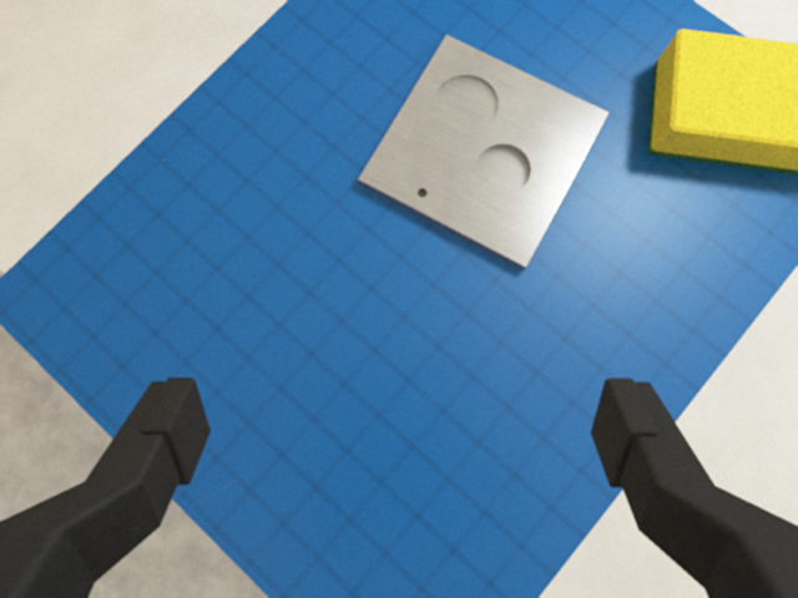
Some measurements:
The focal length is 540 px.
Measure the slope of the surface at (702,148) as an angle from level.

90°

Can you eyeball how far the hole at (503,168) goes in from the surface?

0.6 cm

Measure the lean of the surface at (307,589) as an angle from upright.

90°

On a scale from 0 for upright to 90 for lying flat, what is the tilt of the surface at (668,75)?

1°

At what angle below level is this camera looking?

79°

